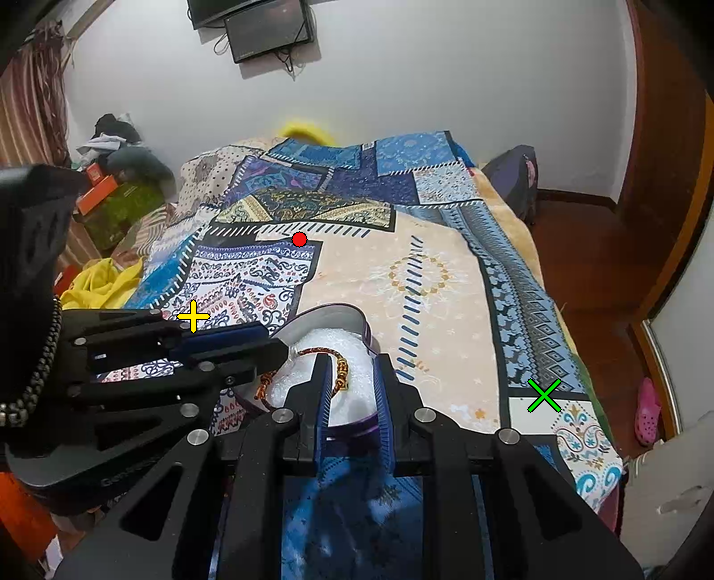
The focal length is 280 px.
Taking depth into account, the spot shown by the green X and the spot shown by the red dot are 10.8in apart.
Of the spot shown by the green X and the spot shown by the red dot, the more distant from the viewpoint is the spot shown by the red dot.
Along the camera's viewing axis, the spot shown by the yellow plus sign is 10.1in out.
